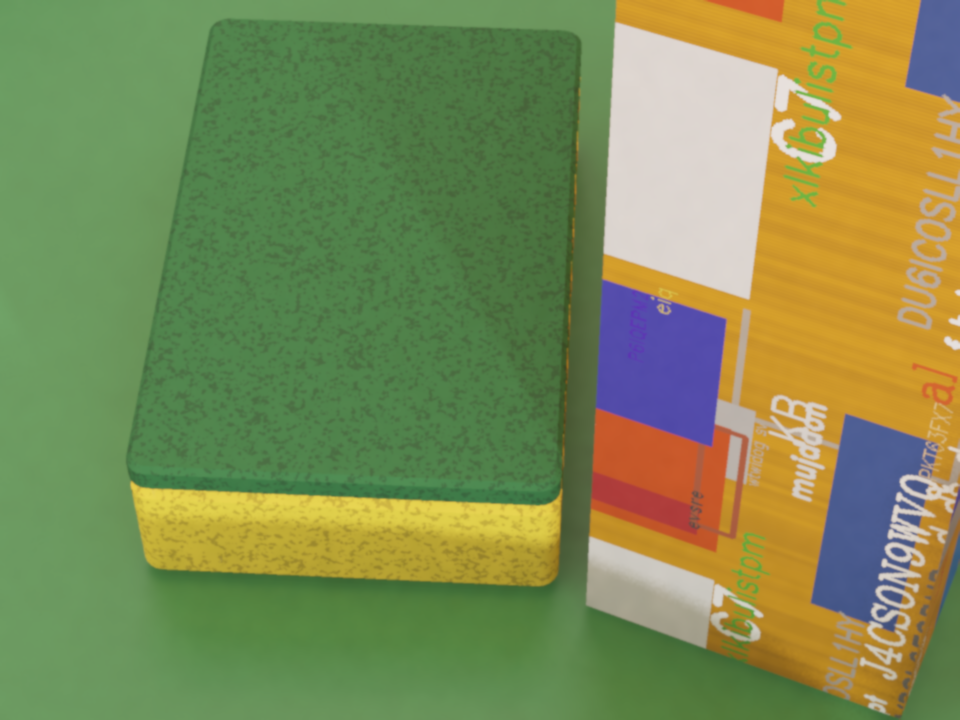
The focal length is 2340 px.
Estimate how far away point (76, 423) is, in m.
0.44
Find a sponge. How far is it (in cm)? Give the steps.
Position in the image: (365, 307)
Edges: (158, 290), (569, 309)
Apparent size = √((569 - 158)² + (309 - 290)²) = 411 px
Physical size ≈ 7.3 cm
Depth = focal length · physical size / apparent size = 2340 · 7.3 / 411 = 41.6 cm
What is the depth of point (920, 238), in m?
0.31
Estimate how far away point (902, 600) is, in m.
0.37
